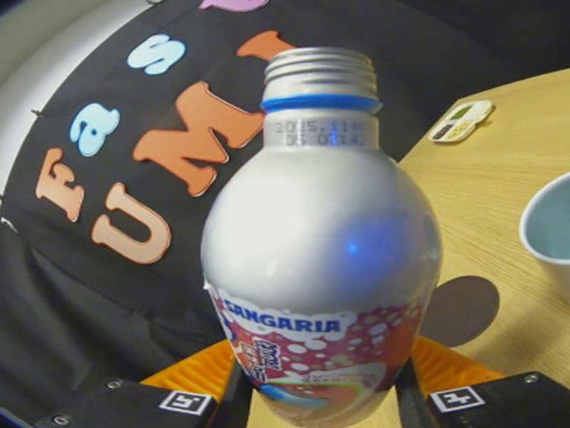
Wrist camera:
The z-distance from the camera to the bottle at [320, 253] is 2.5 inches.
The depth of pixel [282, 277] is 2.6 inches.
In camera coordinates, pixel [292, 384] has a depth of 3.4 inches.
From the lens, the dark round coaster at [464, 307] is about 7.8 inches away.
From where the picture was taken, pixel [372, 95] is about 2.9 inches away.
The depth of pixel [218, 165] is 29.7 inches.
From the lens, pixel [72, 185] is about 29.7 inches away.
